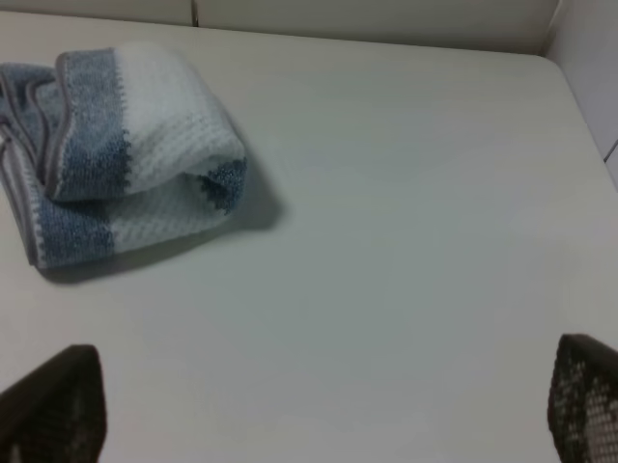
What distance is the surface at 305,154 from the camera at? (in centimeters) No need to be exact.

54

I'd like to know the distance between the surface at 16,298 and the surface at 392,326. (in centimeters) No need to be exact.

27

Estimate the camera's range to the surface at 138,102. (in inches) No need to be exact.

18

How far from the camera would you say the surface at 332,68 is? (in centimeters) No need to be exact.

62

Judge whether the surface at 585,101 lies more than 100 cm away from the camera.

nope

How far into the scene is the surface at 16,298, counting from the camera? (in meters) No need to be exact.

0.42

